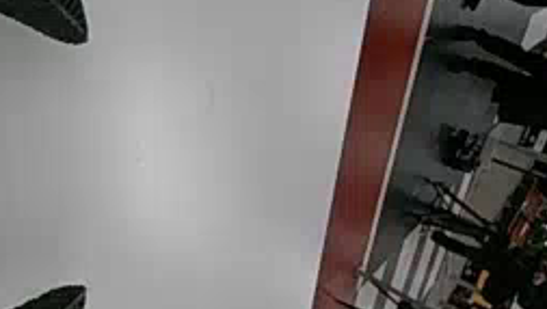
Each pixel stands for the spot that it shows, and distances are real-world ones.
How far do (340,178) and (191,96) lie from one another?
2391mm

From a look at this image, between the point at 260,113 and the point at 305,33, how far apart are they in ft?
0.251

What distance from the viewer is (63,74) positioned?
0.757ft

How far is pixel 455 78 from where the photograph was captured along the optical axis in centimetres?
369.2

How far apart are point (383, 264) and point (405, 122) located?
1478 mm

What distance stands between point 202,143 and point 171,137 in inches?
1.21

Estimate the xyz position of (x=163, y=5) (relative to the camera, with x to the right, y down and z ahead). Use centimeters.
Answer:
(-6.2, -8.4, 26.4)

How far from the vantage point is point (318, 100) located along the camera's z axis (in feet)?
1.466

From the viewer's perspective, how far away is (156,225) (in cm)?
32.6

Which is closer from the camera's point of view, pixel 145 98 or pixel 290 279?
pixel 145 98

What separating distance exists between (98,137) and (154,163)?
1.97 inches

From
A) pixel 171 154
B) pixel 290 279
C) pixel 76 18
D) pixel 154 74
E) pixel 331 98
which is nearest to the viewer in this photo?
pixel 76 18

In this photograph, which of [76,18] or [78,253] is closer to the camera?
[76,18]

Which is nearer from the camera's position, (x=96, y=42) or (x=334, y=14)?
(x=96, y=42)

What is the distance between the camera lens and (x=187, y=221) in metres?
0.351

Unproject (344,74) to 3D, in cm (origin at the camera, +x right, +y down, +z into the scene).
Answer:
(7.1, -8.0, 47.1)

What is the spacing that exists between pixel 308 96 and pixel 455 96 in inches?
149.24

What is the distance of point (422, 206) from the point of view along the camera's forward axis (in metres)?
4.375

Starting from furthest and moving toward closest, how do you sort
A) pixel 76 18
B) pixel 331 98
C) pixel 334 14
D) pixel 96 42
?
pixel 331 98 → pixel 334 14 → pixel 96 42 → pixel 76 18

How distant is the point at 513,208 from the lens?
24.539 feet

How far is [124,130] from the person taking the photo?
273 millimetres

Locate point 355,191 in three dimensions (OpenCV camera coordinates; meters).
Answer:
(0.510, 0.230, 2.910)

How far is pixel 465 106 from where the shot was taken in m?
4.355
